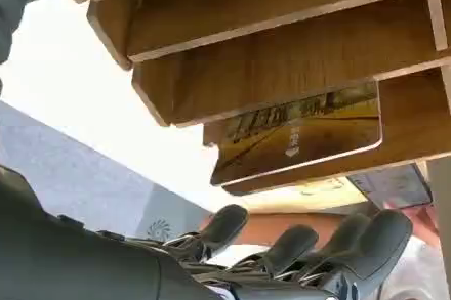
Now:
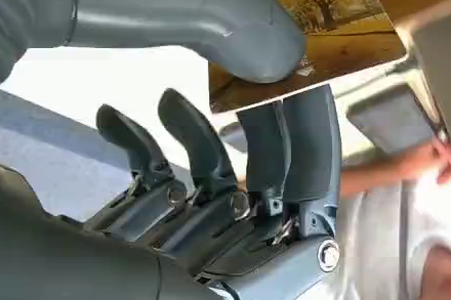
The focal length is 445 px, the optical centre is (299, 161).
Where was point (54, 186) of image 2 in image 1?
[54, 168]
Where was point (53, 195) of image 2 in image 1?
[52, 175]
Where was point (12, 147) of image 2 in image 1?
[20, 124]
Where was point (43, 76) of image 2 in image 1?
[54, 98]
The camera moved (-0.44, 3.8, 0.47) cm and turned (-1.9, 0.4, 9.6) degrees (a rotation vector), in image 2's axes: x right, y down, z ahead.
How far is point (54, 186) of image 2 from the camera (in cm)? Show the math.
Same point in image 1: (54, 168)
Lens distortion: small
With the camera's turn undone = (54, 168) rotated by (1.9, -0.4, -9.6) degrees = (54, 194)
Disparity in y = 194 - 186 = 8 px, too small to triangulate
Depth by eye: about 213.6 cm
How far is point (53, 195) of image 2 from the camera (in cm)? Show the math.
Same point in image 1: (52, 175)
Lens distortion: small
With the camera's turn undone = (52, 175) rotated by (1.9, -0.4, -9.6) degrees = (53, 202)
Disparity in y = 202 - 195 = 7 px, too small to triangulate
Depth by eye: about 220.4 cm
